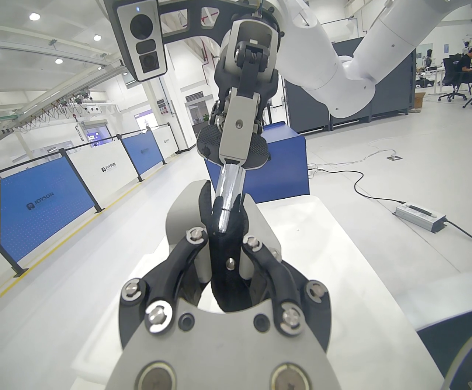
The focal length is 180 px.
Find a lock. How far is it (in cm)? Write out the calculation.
Position in the image: (231, 180)
Edge pixels: (220, 232), (235, 164)
Span in pixels = sqrt((235 - 220)**2 + (232 - 164)**2) = 70 px
Real span ~ 5.0 cm
Distance = focal length * real span / span in pixels = 180 * 5.0 / 70 = 12.9 cm
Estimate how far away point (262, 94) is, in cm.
13.8
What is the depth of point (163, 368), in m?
0.05
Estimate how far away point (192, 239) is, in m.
0.09
